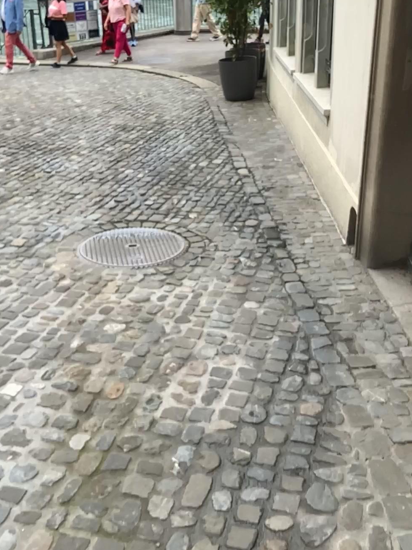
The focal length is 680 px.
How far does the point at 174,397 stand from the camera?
112 inches

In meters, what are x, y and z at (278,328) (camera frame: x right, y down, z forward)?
(0.36, 0.26, 3.40)

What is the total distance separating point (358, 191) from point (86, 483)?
2333mm

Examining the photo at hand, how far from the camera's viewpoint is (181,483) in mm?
2381

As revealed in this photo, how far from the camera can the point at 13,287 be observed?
3.79m

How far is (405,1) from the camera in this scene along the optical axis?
3.38 m

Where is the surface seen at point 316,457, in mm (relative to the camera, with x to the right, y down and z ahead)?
(402, 660, 2495)

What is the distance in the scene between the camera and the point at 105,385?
115 inches

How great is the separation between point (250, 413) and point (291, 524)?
0.61 m

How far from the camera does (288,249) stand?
429 cm

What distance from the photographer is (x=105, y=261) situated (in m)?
4.14

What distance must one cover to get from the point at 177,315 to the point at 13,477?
1.32 meters

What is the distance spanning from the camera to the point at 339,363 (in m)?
3.11

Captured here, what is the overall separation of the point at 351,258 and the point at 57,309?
1758 millimetres

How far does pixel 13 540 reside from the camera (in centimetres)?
213

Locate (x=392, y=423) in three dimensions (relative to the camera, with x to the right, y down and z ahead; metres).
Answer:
(0.73, 0.58, 2.69)

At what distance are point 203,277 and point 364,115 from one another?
50.4 inches
